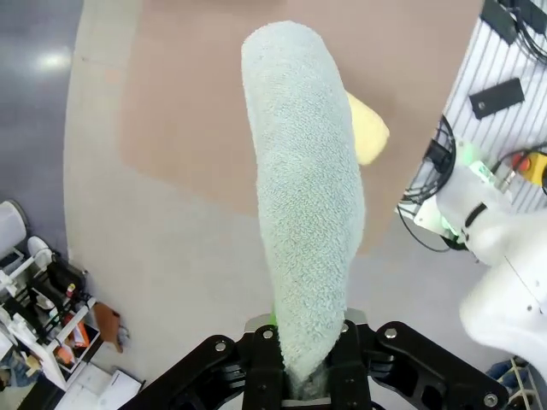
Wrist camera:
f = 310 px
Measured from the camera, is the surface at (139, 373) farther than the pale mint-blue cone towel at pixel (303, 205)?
Yes.

